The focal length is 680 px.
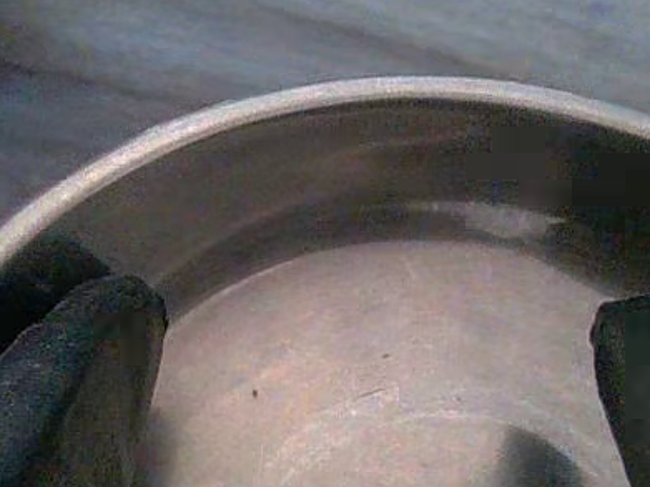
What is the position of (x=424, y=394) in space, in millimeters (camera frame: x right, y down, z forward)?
(17, 26, 114)

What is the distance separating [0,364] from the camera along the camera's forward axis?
2.65 inches

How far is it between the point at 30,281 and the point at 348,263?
5.5 centimetres

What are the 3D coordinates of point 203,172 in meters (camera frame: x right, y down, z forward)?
(-0.020, -0.012, 0.112)

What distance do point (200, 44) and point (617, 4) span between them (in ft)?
0.37

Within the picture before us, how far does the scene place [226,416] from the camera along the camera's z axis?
0.358ft

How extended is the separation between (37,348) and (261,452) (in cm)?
4.8

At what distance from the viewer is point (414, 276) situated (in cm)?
12.5

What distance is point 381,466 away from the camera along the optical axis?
107mm

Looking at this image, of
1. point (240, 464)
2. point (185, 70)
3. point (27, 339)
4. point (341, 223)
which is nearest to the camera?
point (27, 339)

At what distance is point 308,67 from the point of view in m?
0.16

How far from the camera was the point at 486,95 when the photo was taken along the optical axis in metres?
0.12

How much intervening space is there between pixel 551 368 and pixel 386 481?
0.04 metres

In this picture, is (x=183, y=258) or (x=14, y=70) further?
(x=14, y=70)

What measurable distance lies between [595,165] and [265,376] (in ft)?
0.23

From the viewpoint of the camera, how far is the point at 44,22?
0.523 ft

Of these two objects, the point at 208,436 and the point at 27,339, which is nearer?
the point at 27,339

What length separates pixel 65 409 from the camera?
0.06 metres

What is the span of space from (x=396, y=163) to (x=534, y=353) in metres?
0.04

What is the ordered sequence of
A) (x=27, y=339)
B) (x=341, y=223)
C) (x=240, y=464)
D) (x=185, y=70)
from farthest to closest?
(x=185, y=70)
(x=341, y=223)
(x=240, y=464)
(x=27, y=339)

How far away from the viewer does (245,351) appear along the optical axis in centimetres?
11.5

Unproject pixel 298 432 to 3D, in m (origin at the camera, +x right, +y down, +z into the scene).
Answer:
(-0.004, 0.031, 0.109)

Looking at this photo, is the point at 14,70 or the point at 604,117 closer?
the point at 604,117
